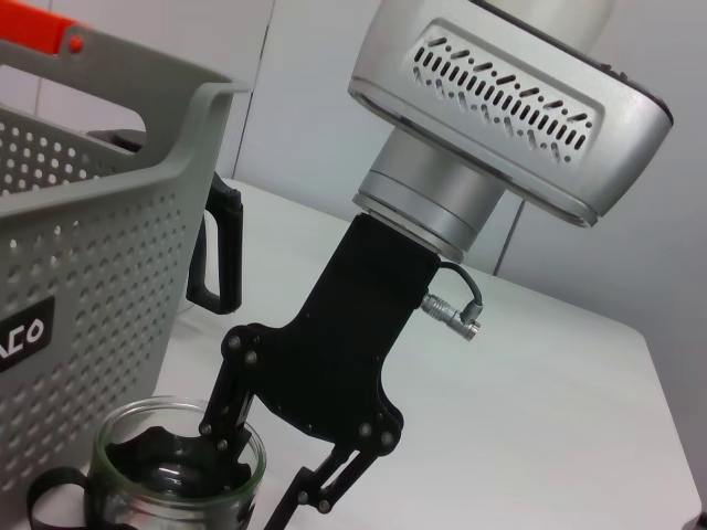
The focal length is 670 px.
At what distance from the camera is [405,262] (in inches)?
10.25

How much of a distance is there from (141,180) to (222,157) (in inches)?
26.95

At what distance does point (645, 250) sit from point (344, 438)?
662mm

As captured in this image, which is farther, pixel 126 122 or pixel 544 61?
pixel 126 122

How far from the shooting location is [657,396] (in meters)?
0.644

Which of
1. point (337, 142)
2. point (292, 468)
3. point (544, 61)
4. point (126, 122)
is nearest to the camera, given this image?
point (544, 61)

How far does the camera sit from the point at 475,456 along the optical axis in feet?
1.470

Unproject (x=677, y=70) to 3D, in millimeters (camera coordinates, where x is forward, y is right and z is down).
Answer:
(765, 373, -225)

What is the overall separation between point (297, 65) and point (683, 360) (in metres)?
0.612

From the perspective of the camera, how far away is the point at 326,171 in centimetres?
90.6

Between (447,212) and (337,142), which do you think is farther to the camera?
(337,142)

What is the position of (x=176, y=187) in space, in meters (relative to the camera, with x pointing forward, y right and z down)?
(0.304, -0.076, -0.037)

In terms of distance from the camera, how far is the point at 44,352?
0.831ft

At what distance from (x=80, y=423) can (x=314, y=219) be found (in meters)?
0.587

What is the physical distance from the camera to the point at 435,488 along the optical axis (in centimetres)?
40.1

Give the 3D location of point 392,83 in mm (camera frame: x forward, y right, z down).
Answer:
(233, 16, -65)

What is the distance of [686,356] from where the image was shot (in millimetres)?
837

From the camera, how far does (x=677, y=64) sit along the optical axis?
2.507ft

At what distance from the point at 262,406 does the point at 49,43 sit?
252mm

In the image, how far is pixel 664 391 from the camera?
0.857m

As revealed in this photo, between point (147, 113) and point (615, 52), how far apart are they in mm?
597

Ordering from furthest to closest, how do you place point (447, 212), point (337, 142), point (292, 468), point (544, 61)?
point (337, 142), point (292, 468), point (447, 212), point (544, 61)

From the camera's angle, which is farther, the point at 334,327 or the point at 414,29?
the point at 334,327
